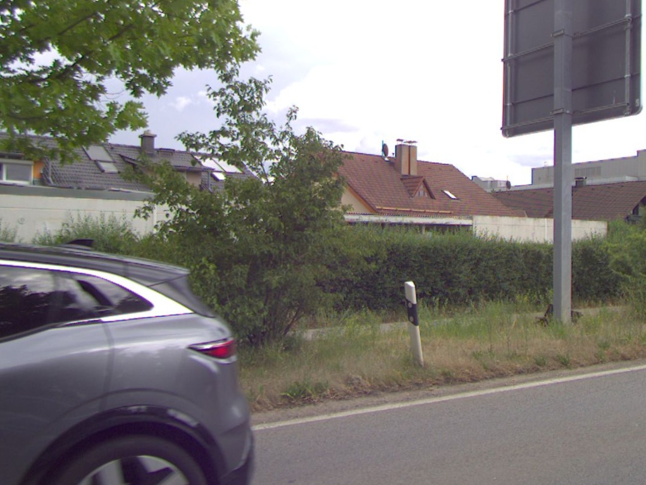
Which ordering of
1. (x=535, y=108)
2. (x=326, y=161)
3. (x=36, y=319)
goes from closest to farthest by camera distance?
(x=36, y=319)
(x=326, y=161)
(x=535, y=108)

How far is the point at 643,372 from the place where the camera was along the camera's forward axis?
724cm

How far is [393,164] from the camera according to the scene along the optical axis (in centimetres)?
4383

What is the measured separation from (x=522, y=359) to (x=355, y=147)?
1466 inches

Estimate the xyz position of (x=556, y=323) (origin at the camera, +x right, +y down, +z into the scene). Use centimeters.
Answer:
(377, 125, 995)

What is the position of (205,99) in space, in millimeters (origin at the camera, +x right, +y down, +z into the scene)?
(-1344, -1584, 7173)

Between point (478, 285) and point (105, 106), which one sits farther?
point (478, 285)

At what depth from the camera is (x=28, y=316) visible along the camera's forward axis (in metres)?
2.86

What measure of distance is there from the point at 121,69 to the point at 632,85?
923cm

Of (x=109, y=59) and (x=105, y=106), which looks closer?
(x=109, y=59)

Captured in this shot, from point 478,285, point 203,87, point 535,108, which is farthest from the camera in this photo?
point 478,285

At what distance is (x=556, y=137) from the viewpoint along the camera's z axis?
11.9m

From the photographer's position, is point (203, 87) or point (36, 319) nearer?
point (36, 319)

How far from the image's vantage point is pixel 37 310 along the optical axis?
2.92m

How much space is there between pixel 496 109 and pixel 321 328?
39.3 ft

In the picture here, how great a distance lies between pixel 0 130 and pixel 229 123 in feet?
9.11

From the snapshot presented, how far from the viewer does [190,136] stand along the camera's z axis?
25.3 feet

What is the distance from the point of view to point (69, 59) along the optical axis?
6.49 meters

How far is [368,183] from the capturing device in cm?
3928

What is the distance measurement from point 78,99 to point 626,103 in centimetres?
952

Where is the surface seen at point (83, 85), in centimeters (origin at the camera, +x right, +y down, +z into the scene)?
(-263, -167, 692)

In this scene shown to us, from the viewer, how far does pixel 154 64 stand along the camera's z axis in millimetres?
6350

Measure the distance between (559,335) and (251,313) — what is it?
738 centimetres
